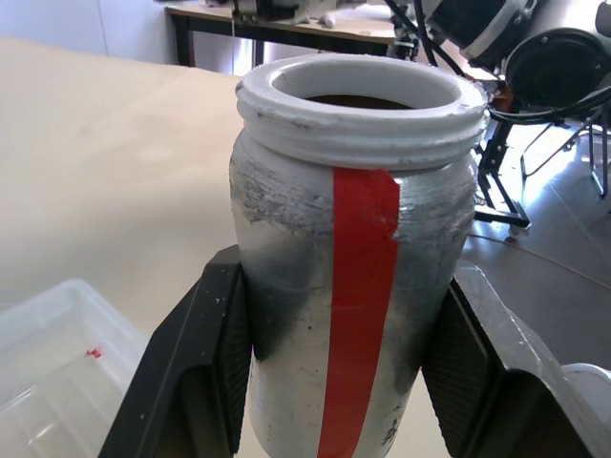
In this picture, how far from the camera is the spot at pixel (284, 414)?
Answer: 3.3 in
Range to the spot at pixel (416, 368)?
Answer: 3.1 in
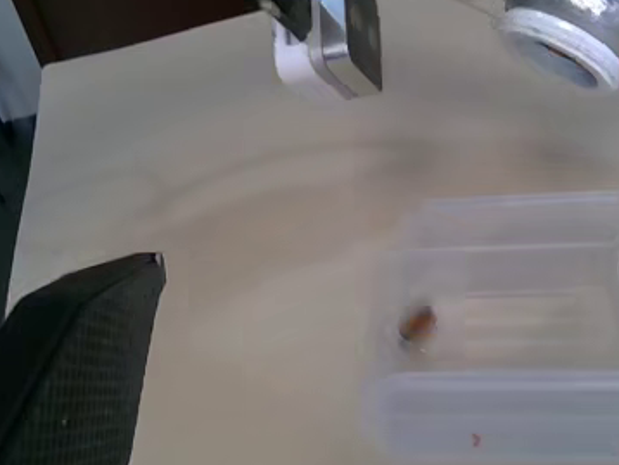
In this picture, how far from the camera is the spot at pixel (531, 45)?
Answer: 8.1 in
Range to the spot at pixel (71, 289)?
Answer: 3.1 in
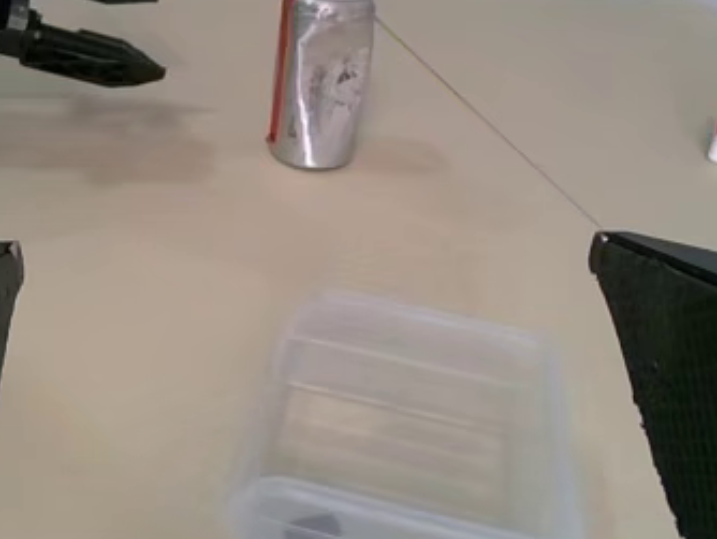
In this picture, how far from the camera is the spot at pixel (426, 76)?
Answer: 25.7 in
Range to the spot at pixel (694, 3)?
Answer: 36.9 in
